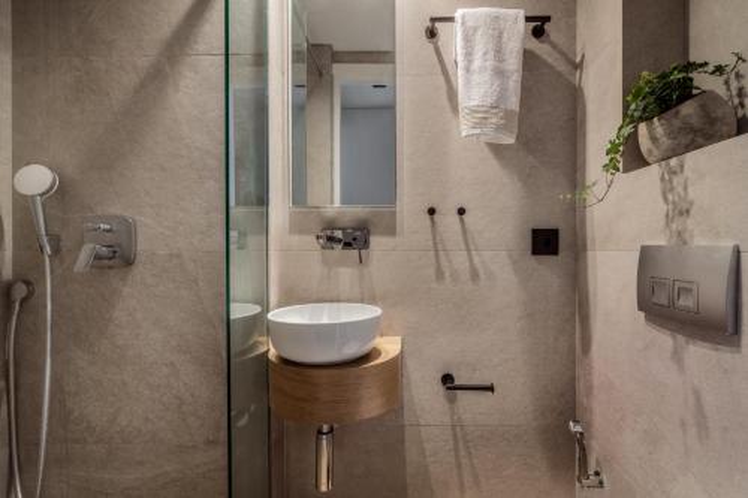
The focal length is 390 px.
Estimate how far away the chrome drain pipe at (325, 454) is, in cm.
119.8
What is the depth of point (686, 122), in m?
0.82
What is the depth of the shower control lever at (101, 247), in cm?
116.8
